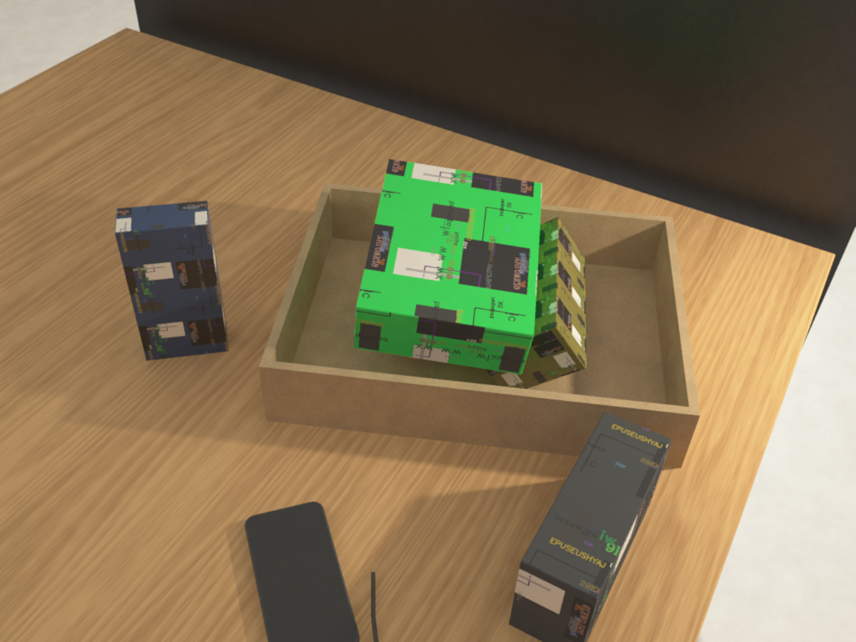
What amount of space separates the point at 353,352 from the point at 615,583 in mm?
355

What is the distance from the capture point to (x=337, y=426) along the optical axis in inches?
34.44

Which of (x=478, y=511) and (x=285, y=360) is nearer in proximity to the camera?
(x=478, y=511)

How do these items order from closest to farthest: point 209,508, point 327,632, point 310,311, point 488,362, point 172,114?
1. point 327,632
2. point 209,508
3. point 488,362
4. point 310,311
5. point 172,114

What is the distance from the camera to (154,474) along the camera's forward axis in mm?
830

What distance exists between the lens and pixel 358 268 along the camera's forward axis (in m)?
1.052

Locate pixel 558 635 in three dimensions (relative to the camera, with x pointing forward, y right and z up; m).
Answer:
(0.704, 0.102, -0.244)

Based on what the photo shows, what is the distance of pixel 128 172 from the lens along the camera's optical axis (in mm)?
1184

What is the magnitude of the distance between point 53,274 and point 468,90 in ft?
1.990

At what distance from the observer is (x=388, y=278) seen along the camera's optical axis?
847 mm

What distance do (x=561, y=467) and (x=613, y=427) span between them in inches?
3.97

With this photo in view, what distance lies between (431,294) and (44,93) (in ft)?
2.643

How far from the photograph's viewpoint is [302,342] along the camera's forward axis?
95.9 centimetres

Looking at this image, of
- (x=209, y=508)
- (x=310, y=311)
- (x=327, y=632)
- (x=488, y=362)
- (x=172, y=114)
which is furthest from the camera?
(x=172, y=114)

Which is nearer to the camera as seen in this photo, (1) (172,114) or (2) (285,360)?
(2) (285,360)

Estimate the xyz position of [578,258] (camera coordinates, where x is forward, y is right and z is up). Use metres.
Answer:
(0.978, 0.162, 0.067)

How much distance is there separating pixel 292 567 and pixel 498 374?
0.903ft

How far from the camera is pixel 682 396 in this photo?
2.772 feet

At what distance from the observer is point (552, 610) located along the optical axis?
2.257 feet

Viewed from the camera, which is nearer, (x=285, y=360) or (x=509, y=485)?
(x=509, y=485)

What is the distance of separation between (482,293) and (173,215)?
0.297 meters

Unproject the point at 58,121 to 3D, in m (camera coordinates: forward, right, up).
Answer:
(1.269, -0.517, 0.279)

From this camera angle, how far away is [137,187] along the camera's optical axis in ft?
3.807
